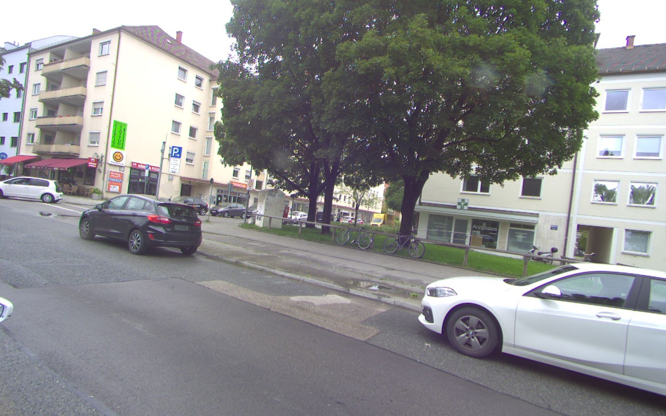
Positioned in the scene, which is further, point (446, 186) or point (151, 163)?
point (151, 163)

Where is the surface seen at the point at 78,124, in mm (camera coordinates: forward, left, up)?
(36045, 26979, 9356)

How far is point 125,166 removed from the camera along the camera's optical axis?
31868 mm

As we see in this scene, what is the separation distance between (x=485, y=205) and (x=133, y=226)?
24.0 m

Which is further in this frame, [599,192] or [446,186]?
[446,186]

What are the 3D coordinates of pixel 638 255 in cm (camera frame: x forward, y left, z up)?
(2156, -1913, -233)

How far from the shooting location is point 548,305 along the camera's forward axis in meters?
4.17

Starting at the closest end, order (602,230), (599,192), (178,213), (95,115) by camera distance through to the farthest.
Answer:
(178,213) → (599,192) → (602,230) → (95,115)

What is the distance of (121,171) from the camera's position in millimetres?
31655

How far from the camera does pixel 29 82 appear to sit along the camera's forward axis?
39.8 meters

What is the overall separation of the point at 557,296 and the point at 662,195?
2468cm

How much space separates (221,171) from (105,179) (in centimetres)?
1177

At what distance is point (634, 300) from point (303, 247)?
10.4m

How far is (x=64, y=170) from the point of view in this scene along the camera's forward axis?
96.9ft

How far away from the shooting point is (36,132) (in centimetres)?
3795

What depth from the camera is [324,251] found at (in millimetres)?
12869

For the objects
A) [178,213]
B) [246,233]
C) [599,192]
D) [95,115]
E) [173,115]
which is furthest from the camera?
[173,115]

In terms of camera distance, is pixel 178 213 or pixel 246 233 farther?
pixel 246 233

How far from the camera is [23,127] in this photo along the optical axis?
39.9m

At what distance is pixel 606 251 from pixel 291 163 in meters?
23.5

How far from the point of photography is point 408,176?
1506 cm

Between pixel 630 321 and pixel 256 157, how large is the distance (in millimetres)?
17908

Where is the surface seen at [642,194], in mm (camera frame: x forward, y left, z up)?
(21649, -19486, 1385)
